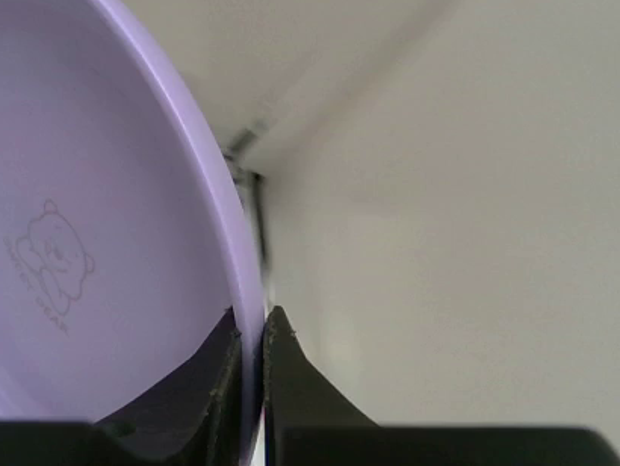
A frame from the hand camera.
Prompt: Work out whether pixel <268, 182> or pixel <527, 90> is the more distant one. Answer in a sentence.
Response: Comparing pixel <527, 90> and pixel <268, 182>, the more distant object is pixel <268, 182>.

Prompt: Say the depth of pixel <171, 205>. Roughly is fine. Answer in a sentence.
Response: From where the picture was taken, pixel <171, 205> is about 0.17 m away.

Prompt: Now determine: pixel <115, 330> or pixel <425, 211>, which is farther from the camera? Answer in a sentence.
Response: Between pixel <425, 211> and pixel <115, 330>, the one that lies farther from the camera is pixel <425, 211>.

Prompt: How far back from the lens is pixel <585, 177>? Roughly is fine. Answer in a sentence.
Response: From the viewpoint of this photo, pixel <585, 177> is 0.37 m away.

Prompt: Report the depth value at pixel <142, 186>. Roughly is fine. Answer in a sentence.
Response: The estimated depth of pixel <142, 186> from the camera is 0.17 m.

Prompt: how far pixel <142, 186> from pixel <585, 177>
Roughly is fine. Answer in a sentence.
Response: Measured point to point, pixel <142, 186> and pixel <585, 177> are 0.30 m apart.

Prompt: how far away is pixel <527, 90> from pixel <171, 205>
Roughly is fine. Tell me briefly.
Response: Straight-line distance, pixel <171, 205> to pixel <527, 90>: 0.32 m.

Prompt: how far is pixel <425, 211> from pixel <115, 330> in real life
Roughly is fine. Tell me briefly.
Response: Straight-line distance, pixel <115, 330> to pixel <425, 211>: 0.34 m.

